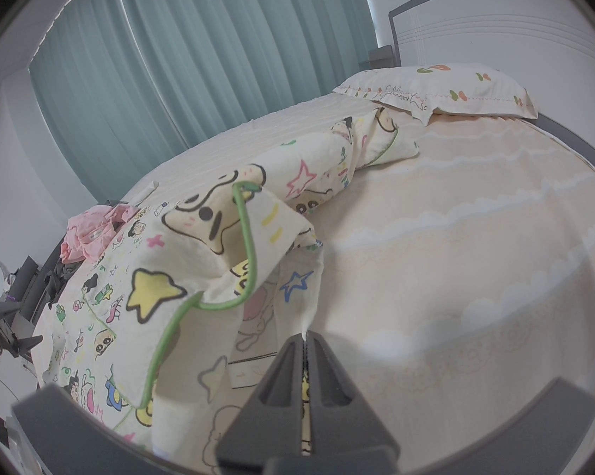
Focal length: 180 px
the spot at (386, 88) observed depth: 365 millimeters
estimated depth of the spot at (198, 114): 1158 millimeters
distance from camera to the spot at (365, 212): 145 millimeters
the spot at (325, 266) / the spot at (365, 212) distance: 60 millimeters
closer to viewer the spot at (338, 105) vs the spot at (237, 88): the spot at (338, 105)
